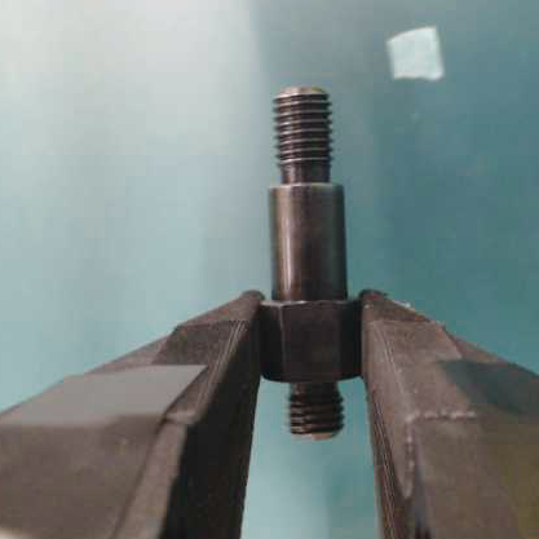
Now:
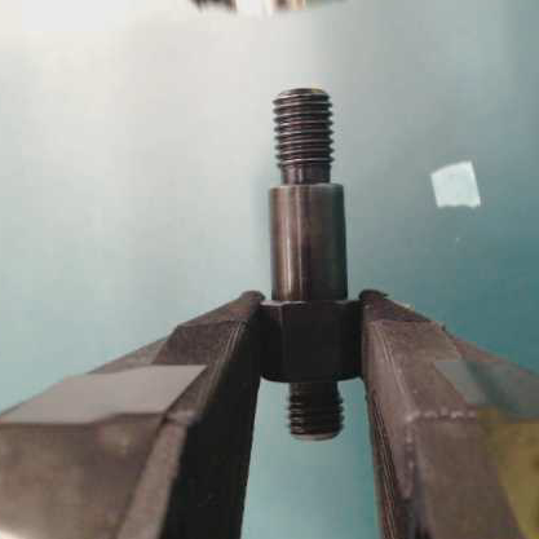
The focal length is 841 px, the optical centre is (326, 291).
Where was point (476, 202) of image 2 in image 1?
[437, 73]
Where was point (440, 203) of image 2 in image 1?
[397, 74]
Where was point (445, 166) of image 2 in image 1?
[404, 31]
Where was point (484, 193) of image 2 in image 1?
[448, 68]
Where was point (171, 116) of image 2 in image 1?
out of view
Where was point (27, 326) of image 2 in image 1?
out of view
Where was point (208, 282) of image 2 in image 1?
[141, 158]
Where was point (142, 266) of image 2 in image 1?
[66, 138]
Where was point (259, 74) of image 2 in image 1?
out of view
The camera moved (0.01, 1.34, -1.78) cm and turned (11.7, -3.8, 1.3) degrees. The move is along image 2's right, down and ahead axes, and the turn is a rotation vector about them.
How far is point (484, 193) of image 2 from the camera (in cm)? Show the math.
Same point in image 1: (448, 68)
Lens distortion: small
With the camera's turn undone = (448, 68) rotated by (-11.7, 3.8, -1.3) degrees = (498, 240)
Shift in y = 240 − 193 = 47 px
Pixels from centre = 240 − 291 = -51 px
Depth = (focal length × move down − pixels from centre × move ahead) ÷ shift = (841 × 1.34 − (-51) × (-1.78)) ÷ 47 = (1126.94 − 90.78) ÷ 47 = 1036.16 ÷ 47 = 22.0 cm
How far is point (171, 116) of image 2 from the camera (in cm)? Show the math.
Same point in image 1: out of view, so can't triangulate
Estimated depth ≈ 24.8 cm
